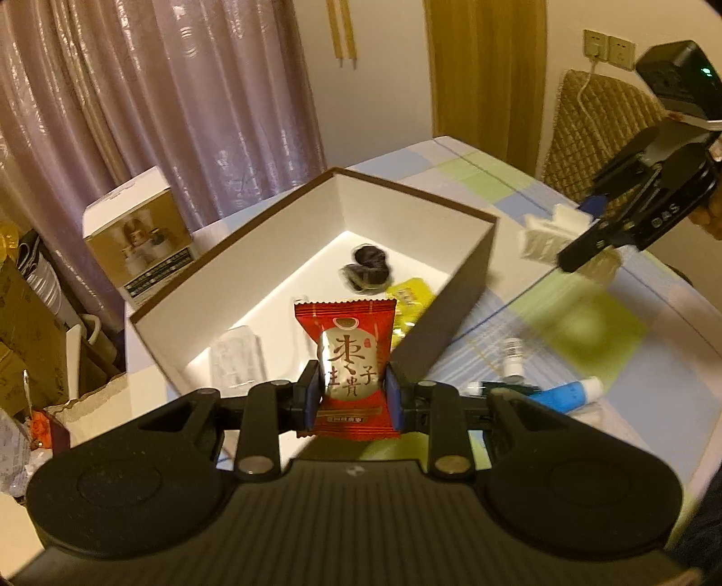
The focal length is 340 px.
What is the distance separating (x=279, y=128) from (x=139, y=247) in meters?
1.182

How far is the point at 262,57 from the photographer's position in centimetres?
110.1

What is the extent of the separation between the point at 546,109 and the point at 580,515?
119.0cm

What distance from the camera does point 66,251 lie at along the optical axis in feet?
3.477

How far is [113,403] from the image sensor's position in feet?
2.150

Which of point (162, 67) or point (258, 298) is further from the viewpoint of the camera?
point (162, 67)

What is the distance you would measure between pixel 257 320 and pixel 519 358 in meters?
0.320

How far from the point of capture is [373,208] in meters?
0.461

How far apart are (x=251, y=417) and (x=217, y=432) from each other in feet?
0.049

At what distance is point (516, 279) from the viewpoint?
0.419m

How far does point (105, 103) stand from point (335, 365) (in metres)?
1.371

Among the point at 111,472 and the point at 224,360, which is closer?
the point at 111,472

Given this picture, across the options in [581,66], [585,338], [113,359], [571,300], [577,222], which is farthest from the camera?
[113,359]

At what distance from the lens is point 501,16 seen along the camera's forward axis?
0.593 m

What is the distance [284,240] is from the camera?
43.9cm

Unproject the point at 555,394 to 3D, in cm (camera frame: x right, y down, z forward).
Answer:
(20.1, 10.7, 28.1)

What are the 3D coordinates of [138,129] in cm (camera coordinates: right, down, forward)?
(-85.5, -62.6, 102.9)

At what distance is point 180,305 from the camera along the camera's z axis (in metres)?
0.347

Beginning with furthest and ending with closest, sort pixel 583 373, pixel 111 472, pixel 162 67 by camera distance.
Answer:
pixel 162 67, pixel 583 373, pixel 111 472

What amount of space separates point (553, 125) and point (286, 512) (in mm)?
1147

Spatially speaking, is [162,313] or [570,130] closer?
[162,313]

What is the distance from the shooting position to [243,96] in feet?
3.893

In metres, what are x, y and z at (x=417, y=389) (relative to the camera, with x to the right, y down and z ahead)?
(0.021, 0.033, 0.104)
